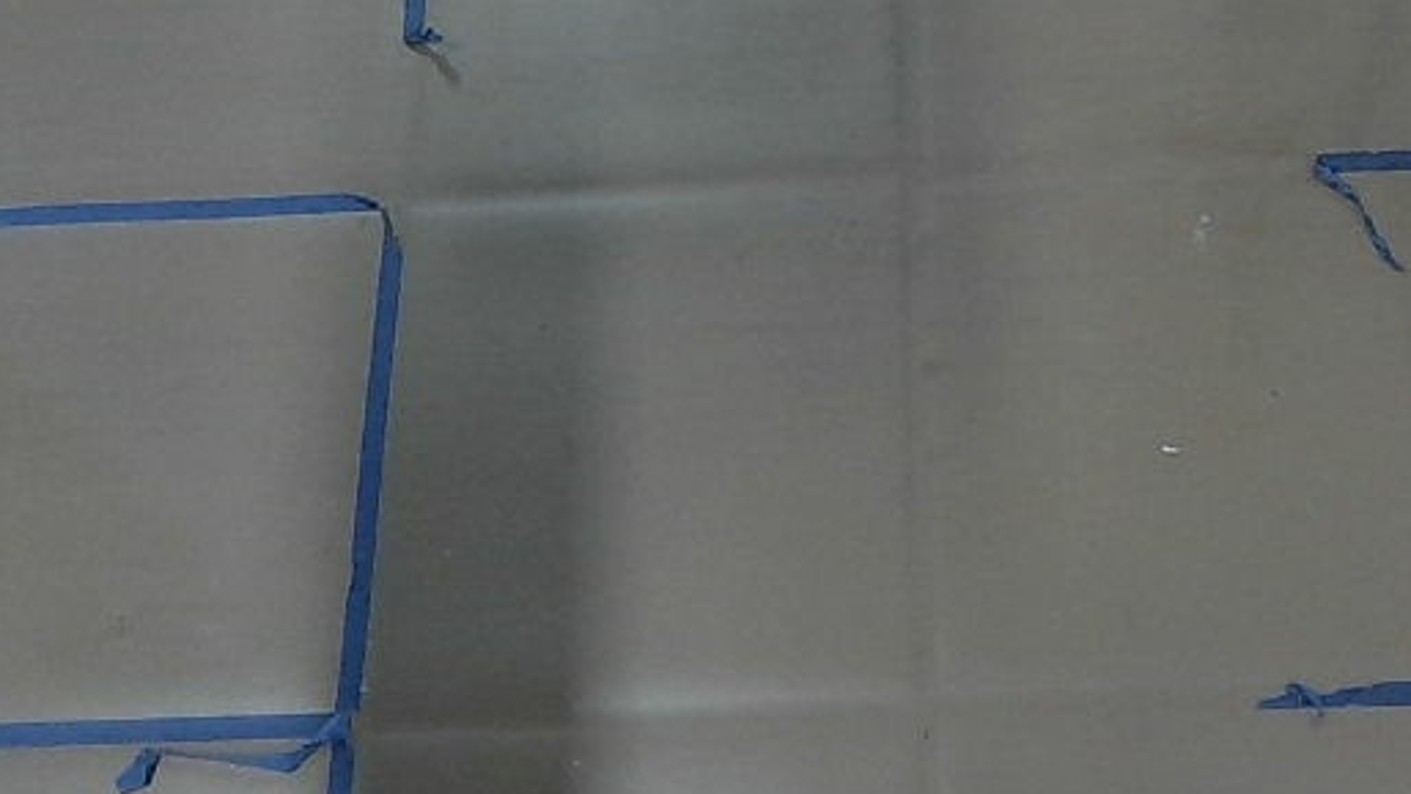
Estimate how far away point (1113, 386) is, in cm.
84.2
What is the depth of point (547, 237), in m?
0.883
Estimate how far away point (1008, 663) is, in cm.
79.4
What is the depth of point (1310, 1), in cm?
91.3
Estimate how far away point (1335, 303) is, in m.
0.851
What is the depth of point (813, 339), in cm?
85.8
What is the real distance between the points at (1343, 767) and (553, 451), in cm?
35.7
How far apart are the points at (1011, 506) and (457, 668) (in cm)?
24.3
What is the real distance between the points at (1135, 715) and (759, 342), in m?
0.229
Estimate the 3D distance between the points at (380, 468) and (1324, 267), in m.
0.428
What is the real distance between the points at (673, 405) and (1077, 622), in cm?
19.8
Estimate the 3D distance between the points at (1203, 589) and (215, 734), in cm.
41.6
